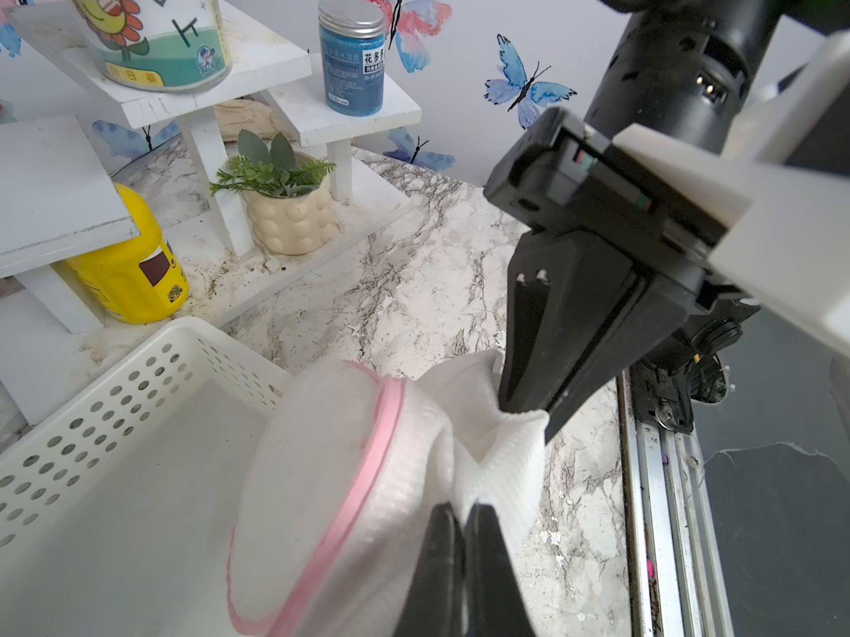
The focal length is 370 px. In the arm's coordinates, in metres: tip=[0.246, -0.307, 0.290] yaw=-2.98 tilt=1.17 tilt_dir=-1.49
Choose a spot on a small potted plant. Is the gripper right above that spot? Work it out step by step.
Small potted plant: pixel (288, 215)
Going straight down, the gripper lands at: (398, 605)
Offset right in the image ≈ -0.162 m
Offset up in the image ≈ 0.328 m
Image right, in the arm's axes = (cos(yaw), sin(yaw)) = (cos(-2.98), sin(-2.98)) = (-0.987, -0.161)
Image up, in the arm's axes = (-sin(yaw), cos(yaw)) = (0.161, -0.987)
Move = offset right × image right + offset up × image up = -0.162 × (-0.987, -0.161) + 0.328 × (0.161, -0.987) = (0.213, -0.298) m
Goal = tip + move = (0.246, -0.307) + (0.213, -0.298) = (0.459, -0.605) m
Length of the move = √(0.213² + (-0.298)²) = 0.366 m
Lined up (within 0.02 m)? 0.366 ≥ 0.02, so no
